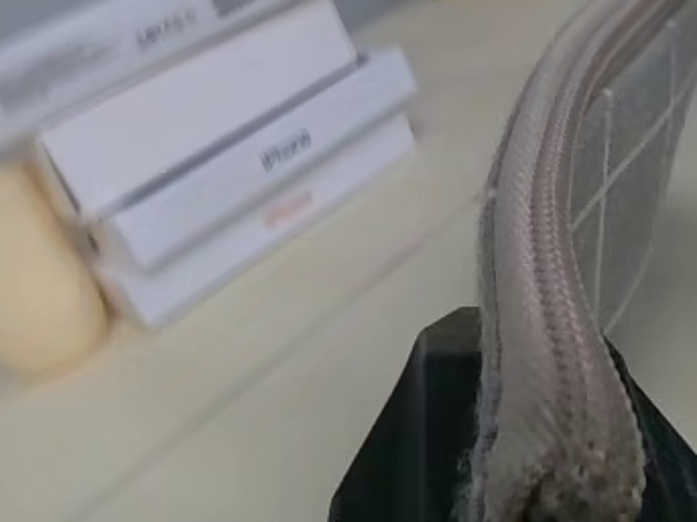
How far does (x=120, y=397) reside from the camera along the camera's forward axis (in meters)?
0.326

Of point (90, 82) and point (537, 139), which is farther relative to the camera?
point (90, 82)

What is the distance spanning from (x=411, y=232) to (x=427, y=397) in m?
0.279

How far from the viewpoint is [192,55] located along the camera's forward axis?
0.371 meters

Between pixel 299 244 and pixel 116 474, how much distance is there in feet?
0.474

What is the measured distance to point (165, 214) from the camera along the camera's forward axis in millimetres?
361

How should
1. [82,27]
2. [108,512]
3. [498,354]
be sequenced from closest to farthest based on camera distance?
1. [498,354]
2. [108,512]
3. [82,27]

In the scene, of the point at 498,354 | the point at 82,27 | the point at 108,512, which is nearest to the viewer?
the point at 498,354

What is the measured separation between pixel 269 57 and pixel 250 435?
200mm

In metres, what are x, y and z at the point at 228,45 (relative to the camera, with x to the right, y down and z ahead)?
(-0.055, -0.100, 0.381)

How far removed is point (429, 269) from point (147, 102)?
149 millimetres

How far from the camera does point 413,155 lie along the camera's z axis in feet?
1.402

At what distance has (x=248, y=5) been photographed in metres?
0.382

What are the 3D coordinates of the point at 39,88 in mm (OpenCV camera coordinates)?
(-125, -70, 341)

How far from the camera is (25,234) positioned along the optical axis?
35.1 centimetres

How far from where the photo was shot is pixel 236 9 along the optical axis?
37.8 centimetres

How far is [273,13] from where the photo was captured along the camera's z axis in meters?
0.391

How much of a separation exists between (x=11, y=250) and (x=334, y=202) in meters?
0.148

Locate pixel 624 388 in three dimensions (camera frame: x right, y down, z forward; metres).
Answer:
(0.022, 0.010, 0.062)

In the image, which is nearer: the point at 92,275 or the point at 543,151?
the point at 543,151

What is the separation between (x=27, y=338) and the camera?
14.17 inches

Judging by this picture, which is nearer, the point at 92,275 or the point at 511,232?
the point at 511,232

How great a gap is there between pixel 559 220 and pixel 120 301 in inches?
12.90
